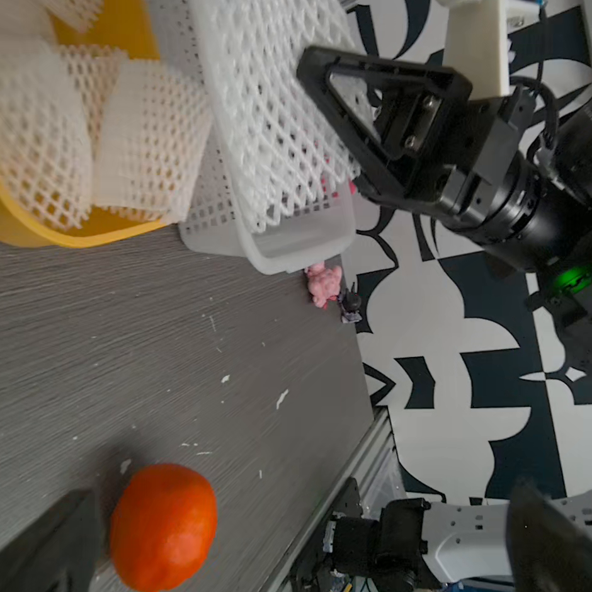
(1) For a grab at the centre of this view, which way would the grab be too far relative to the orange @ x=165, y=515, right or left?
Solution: right
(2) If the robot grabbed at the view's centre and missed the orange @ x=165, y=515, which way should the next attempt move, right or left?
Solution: left
